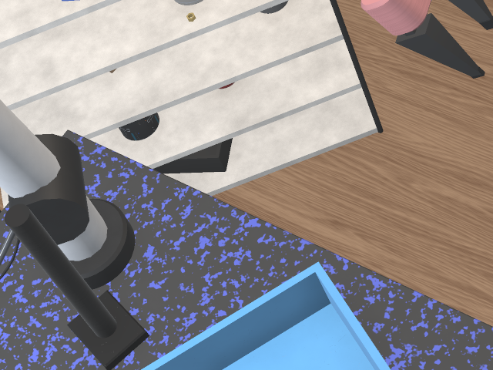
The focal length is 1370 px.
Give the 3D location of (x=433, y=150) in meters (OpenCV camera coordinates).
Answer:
(0.335, -0.061, 2.447)

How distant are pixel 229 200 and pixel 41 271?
2.763 feet

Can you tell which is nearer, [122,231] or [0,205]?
[122,231]

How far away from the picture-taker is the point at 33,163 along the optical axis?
1519mm

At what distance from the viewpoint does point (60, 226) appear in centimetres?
157.4

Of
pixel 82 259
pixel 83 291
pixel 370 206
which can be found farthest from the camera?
pixel 370 206

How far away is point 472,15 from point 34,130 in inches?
40.77

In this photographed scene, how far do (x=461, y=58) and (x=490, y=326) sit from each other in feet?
0.965

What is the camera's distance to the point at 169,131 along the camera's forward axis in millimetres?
2457

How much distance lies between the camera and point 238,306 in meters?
1.597

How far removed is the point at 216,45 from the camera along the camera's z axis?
235.4 cm

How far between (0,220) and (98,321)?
273mm

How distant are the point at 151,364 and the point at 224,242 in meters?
0.216

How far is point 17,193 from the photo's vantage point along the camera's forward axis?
1539mm

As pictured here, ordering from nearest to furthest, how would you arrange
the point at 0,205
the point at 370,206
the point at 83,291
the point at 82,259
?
1. the point at 83,291
2. the point at 82,259
3. the point at 370,206
4. the point at 0,205

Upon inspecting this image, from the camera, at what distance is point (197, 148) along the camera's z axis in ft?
7.948

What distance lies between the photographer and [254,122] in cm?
241.0

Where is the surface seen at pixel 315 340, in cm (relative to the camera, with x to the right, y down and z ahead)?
(7.8, 17.5, 153.9)

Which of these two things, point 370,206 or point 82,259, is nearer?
point 82,259

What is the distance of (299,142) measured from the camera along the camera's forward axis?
2529mm

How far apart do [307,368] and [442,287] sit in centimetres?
80.8

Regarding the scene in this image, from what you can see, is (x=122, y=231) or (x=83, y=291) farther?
(x=122, y=231)

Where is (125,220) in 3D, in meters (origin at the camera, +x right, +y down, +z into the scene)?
(-0.148, 0.043, 1.678)
